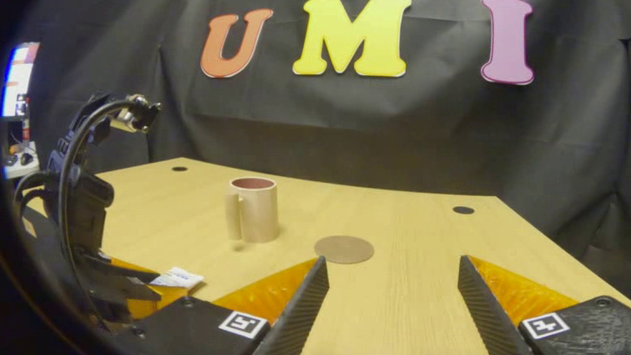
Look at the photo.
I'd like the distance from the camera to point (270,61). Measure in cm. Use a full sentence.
Point (270,61) is at a depth of 83.9 centimetres.
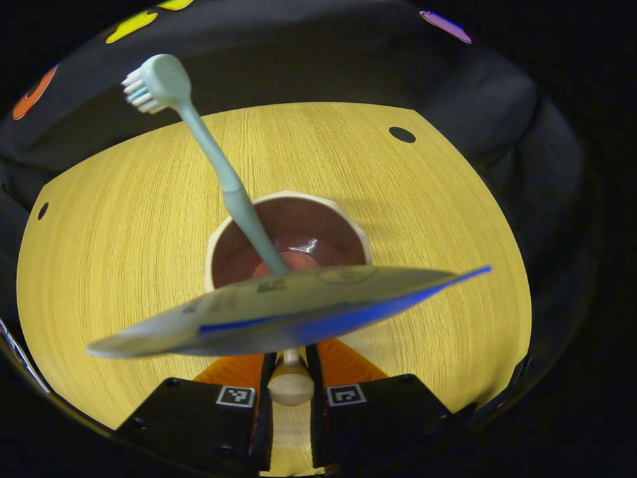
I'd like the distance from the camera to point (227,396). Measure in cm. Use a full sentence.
Point (227,396) is at a depth of 5.1 centimetres.
